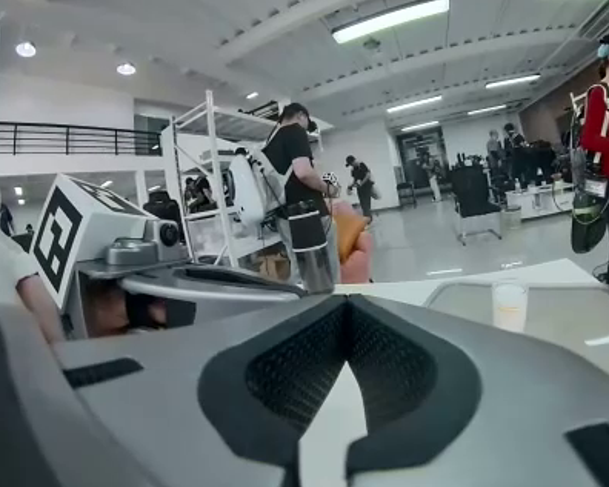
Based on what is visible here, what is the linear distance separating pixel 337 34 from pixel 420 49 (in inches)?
73.65

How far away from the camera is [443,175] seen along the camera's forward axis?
4.17 metres

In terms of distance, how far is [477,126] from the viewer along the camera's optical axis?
3.58 metres

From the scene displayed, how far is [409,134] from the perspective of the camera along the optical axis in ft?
13.77

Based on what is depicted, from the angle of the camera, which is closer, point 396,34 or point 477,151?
point 396,34

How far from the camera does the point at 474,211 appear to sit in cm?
234.1

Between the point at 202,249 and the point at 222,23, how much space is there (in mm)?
2352

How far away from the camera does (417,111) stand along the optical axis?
3.92m

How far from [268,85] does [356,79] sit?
1529 mm

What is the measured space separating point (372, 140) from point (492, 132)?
8.623 feet

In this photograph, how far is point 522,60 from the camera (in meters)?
2.34

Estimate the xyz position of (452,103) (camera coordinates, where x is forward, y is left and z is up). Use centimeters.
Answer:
(357.5, -305.6, 280.7)

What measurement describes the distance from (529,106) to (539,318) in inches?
241.06

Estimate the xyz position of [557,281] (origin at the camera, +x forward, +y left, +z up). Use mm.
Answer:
(320, -501, -119)

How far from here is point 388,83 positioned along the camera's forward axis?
3494 millimetres

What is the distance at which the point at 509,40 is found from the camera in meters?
1.77

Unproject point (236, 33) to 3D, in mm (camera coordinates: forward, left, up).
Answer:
(1932, 900, 2266)

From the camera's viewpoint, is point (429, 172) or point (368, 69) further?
point (429, 172)

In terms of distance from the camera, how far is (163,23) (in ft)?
5.07

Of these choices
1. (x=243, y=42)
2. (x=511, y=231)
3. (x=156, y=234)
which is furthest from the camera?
(x=511, y=231)

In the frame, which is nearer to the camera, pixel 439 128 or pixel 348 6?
pixel 348 6

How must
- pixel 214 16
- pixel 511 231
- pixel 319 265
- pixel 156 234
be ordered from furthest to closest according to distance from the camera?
pixel 511 231 → pixel 214 16 → pixel 319 265 → pixel 156 234

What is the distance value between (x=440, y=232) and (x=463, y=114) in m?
2.86
